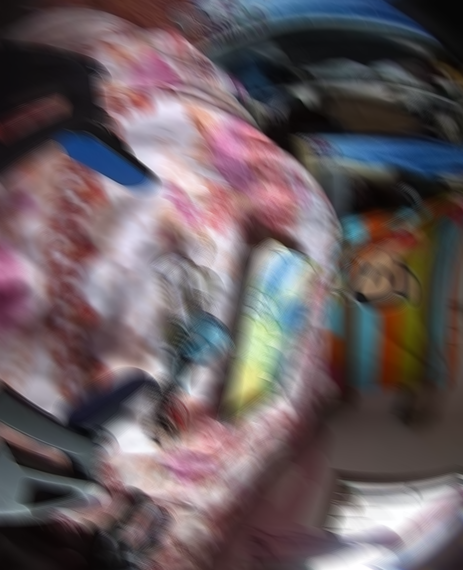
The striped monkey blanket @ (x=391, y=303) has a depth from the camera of 1.251 meters.
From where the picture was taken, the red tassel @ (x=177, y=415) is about 0.283 meters away.
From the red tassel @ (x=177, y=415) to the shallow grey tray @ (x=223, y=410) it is 0.106 meters.
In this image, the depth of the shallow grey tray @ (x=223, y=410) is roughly 0.353 meters.
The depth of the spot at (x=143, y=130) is 0.161 meters.
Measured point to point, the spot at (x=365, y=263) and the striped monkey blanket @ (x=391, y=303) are 0.396 meters apart.
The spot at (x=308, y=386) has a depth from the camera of 1.304 meters.
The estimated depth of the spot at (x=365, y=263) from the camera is 1.282 meters.
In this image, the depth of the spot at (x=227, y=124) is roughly 0.229 meters.
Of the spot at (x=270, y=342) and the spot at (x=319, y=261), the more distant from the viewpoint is the spot at (x=319, y=261).
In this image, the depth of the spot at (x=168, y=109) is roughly 0.164 meters.
